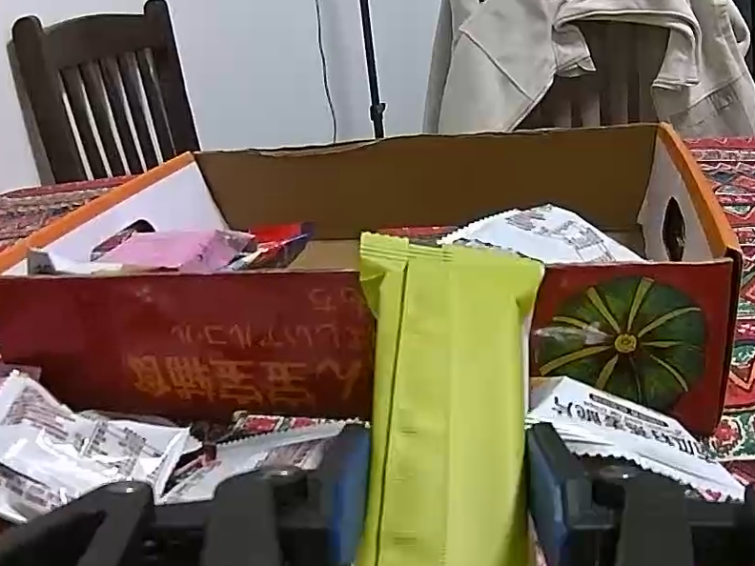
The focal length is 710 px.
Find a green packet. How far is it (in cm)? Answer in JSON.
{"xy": [444, 555], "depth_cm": 11.1}
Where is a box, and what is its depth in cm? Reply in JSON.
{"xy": [264, 340], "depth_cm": 25.5}
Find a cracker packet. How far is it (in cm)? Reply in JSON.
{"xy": [30, 456], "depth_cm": 21.1}
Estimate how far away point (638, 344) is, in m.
0.231
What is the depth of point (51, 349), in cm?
28.1
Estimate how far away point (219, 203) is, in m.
0.489
